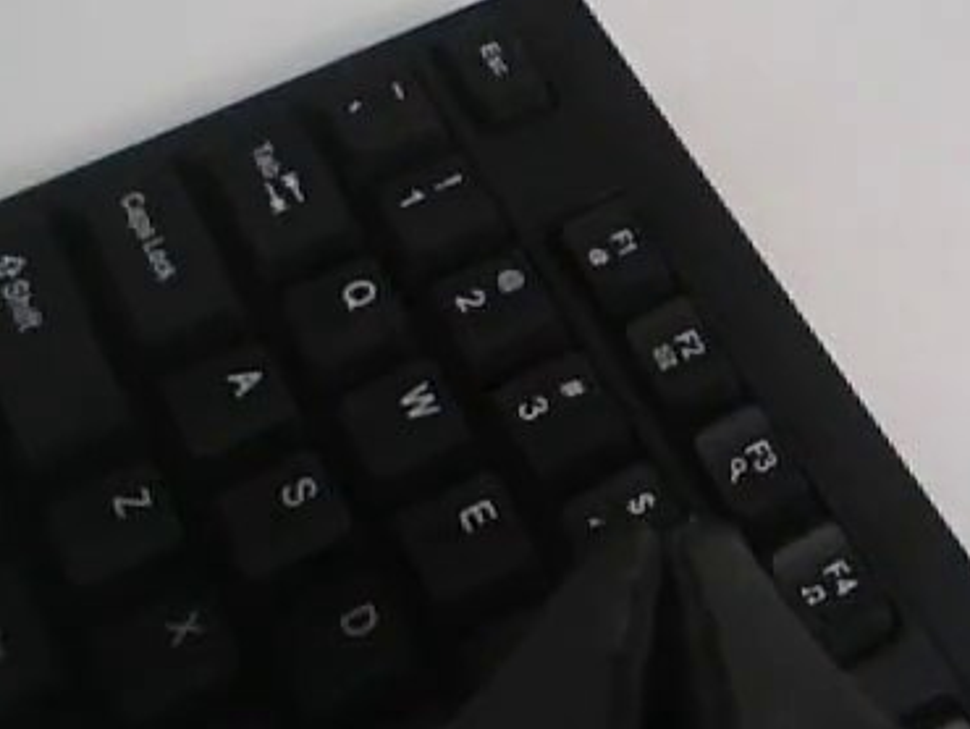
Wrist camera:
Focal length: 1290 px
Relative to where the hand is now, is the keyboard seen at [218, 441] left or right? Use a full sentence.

The side of the gripper that the keyboard is on is the left.

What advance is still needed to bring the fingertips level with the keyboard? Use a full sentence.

The forward distance from the fingertips along the tool axis to the keyboard is 5.8 centimeters.

